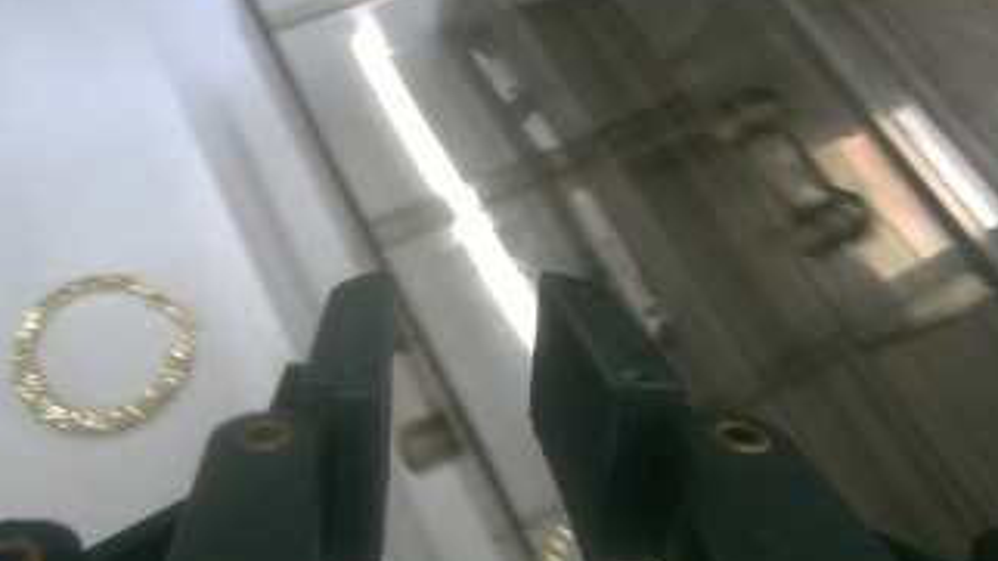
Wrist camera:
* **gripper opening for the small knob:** 0.4 in
